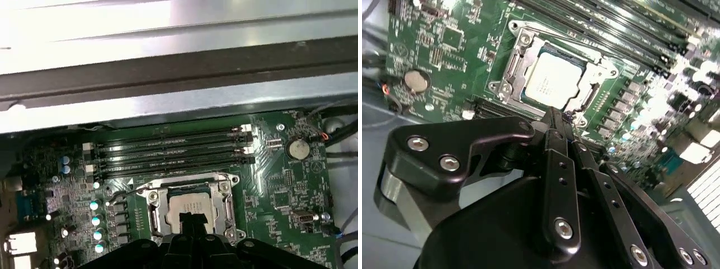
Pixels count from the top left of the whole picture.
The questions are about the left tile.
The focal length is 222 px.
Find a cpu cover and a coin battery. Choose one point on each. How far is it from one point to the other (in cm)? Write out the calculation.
Cpu cover: at (154, 212), depth ≈ 21.3 cm
Coin battery: at (297, 148), depth ≈ 21.6 cm
Offset in the image plane ≈ 15.4 cm
Depth offset = 21.6 - 21.3 = 0.3 cm
Distance = √(offset in the image plane² + depth offset²) = √(15.4² + 0.3²) = 15.4 cm
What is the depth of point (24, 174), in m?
0.20
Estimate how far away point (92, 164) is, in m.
0.20
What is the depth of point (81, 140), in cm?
21.9
